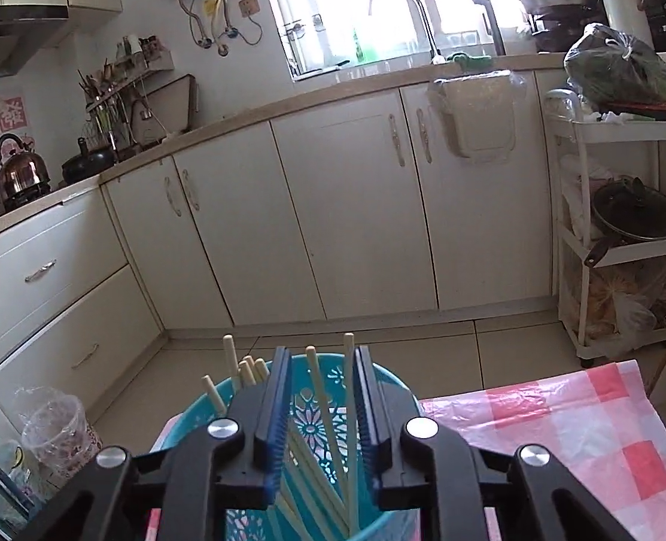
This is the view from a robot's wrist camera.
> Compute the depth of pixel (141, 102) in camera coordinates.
1.45 m
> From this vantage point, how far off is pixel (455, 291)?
1.08 m
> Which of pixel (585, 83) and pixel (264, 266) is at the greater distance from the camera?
Pixel (264, 266)
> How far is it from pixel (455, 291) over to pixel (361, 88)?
0.65 m
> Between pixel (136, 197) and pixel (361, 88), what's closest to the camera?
Pixel (361, 88)
